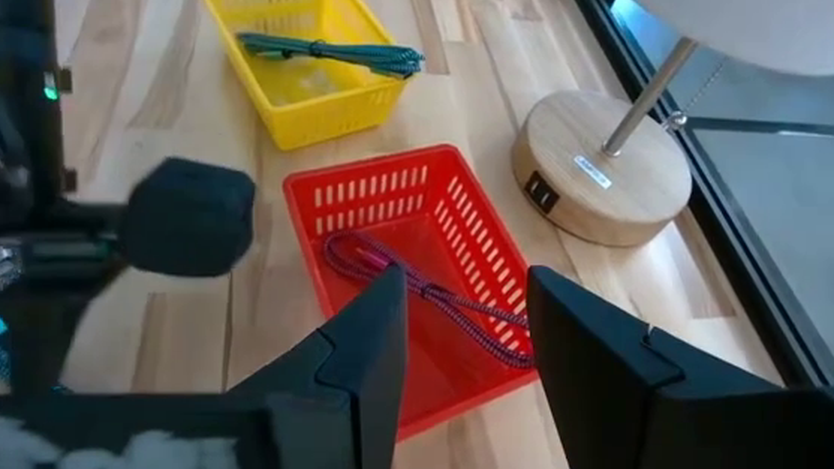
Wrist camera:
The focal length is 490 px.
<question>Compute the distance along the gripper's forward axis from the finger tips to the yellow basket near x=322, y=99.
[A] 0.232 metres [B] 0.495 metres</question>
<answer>A</answer>
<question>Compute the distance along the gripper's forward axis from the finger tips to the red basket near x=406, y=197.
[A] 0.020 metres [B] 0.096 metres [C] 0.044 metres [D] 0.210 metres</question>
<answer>D</answer>
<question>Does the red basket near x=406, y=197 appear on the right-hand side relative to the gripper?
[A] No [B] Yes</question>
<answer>A</answer>
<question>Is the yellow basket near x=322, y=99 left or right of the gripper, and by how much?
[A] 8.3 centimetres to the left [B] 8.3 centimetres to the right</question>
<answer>A</answer>
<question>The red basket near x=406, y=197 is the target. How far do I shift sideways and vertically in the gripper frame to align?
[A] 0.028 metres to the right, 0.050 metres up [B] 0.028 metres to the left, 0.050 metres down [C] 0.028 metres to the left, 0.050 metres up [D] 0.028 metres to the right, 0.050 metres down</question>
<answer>B</answer>
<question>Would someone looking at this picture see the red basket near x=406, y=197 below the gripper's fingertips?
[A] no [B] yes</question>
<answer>A</answer>
